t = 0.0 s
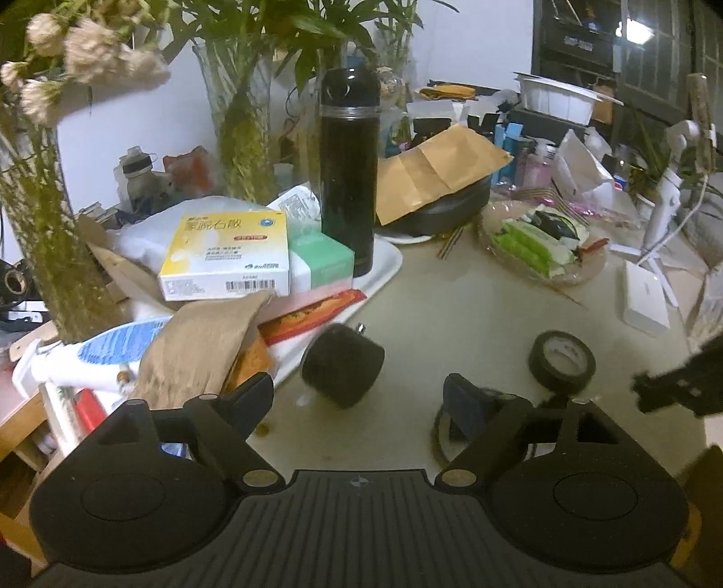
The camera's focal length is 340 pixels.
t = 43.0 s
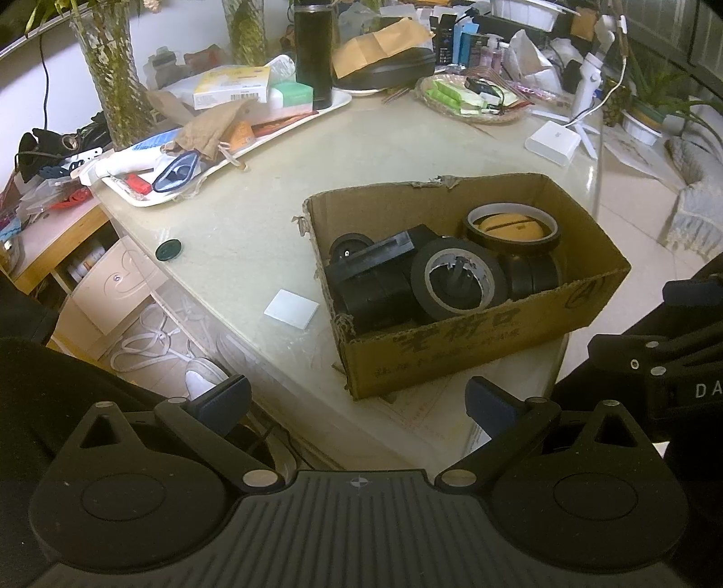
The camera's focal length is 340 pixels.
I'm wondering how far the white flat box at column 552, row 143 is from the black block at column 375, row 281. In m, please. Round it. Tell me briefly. They're about 0.46 m apart.
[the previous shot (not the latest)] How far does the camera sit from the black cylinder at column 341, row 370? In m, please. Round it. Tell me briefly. It's about 0.24 m away.
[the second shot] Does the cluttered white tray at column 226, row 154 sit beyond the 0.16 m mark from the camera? Yes
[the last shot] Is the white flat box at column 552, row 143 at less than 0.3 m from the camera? No
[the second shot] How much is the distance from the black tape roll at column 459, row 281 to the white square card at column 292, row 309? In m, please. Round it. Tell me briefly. Straight line: 0.14 m.
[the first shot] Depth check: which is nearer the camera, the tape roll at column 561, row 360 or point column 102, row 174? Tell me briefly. I'd say the tape roll at column 561, row 360.
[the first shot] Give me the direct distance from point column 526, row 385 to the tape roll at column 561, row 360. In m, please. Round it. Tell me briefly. It comes to 0.06 m.
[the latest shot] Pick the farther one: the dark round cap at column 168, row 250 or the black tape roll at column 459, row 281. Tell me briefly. The more distant is the dark round cap.
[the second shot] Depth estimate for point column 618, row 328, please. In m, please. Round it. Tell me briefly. Estimated at 0.84 m.
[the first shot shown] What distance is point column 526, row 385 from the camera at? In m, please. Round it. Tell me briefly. The depth is 0.28 m.
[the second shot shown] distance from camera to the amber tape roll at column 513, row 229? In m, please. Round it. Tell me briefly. 0.27 m or so.
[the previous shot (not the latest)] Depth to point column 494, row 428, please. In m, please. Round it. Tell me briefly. The depth is 0.08 m.
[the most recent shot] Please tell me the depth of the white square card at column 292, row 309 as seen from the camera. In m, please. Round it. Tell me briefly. 0.28 m.
